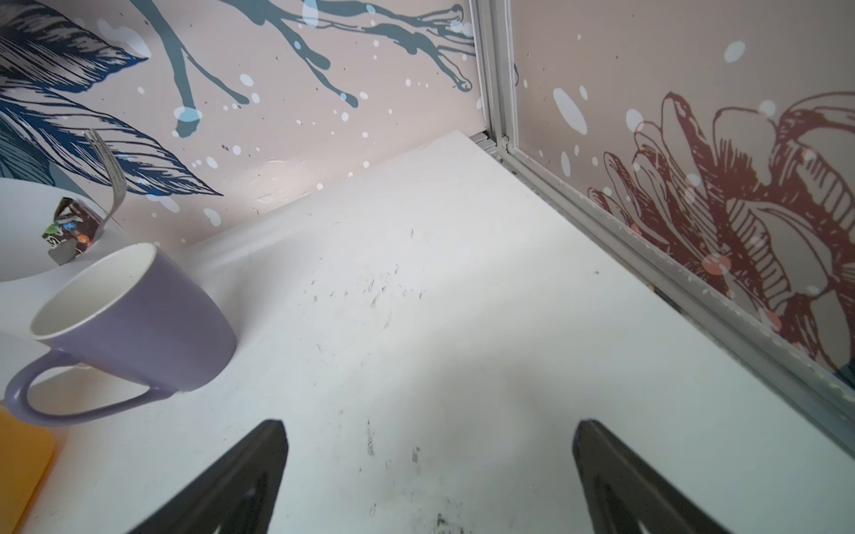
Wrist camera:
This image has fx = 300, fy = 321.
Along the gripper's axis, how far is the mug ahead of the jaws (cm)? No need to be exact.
Roughly 10cm.
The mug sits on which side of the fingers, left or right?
Going by the photo, left.
